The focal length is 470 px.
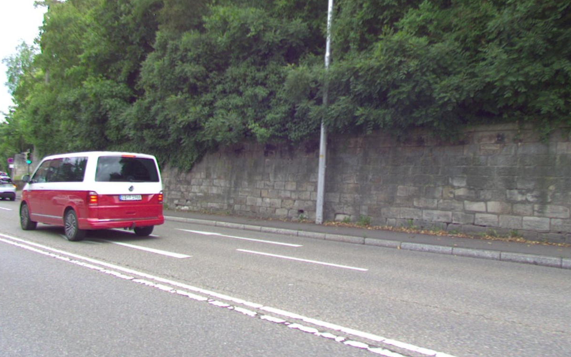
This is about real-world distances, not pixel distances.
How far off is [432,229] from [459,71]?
364cm

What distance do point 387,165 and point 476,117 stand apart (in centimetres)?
254

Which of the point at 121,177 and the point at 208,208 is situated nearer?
the point at 121,177

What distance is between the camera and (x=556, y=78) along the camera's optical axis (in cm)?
937

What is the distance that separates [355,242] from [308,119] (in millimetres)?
3407

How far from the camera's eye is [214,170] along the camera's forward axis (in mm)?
17607

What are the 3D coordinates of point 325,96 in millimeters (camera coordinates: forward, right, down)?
(12419, 1054, -2114)

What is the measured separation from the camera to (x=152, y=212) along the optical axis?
31.5ft

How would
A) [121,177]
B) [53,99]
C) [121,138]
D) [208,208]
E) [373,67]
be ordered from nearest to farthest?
1. [121,177]
2. [373,67]
3. [208,208]
4. [121,138]
5. [53,99]

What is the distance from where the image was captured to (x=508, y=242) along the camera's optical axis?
10.2 m

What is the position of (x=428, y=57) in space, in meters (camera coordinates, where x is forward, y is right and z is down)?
(10.42, 3.20, -2.63)

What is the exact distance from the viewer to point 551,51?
9.27 m

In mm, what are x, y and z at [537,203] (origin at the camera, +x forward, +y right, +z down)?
(9874, 5285, 508)

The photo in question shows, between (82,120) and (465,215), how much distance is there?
2024 cm

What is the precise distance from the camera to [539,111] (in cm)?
983

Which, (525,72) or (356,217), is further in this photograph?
(356,217)

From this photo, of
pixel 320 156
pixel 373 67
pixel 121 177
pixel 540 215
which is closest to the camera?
pixel 121 177

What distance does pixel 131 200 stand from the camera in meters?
9.27

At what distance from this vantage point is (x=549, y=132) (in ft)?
31.1

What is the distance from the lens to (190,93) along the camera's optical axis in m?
16.8

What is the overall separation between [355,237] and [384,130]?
2.67m

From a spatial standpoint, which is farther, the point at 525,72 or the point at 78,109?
the point at 78,109

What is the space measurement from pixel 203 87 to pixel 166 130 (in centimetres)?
286
